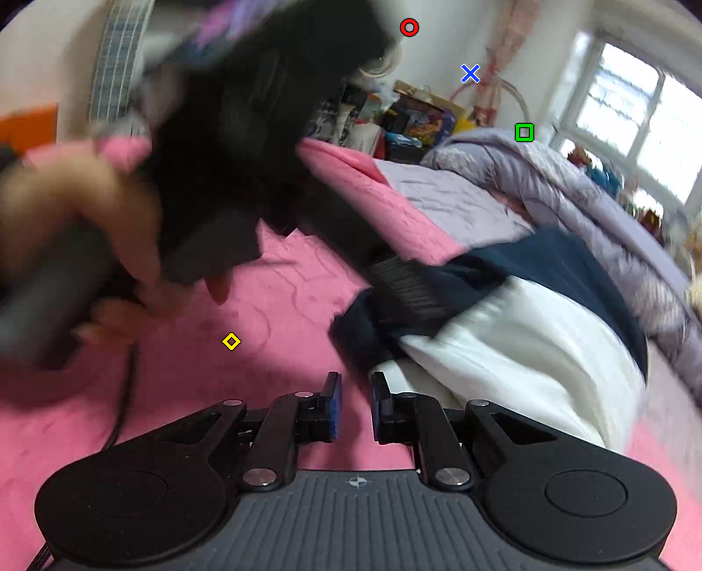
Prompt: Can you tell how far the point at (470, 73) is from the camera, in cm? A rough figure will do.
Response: roughly 199 cm

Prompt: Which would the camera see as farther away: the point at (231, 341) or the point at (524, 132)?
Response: the point at (524, 132)

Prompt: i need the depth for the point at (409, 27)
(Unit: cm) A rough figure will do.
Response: roughly 151 cm

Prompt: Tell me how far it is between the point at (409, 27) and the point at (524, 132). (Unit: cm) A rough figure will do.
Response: roughly 111 cm

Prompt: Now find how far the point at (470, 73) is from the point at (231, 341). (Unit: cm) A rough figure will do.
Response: roughly 272 cm

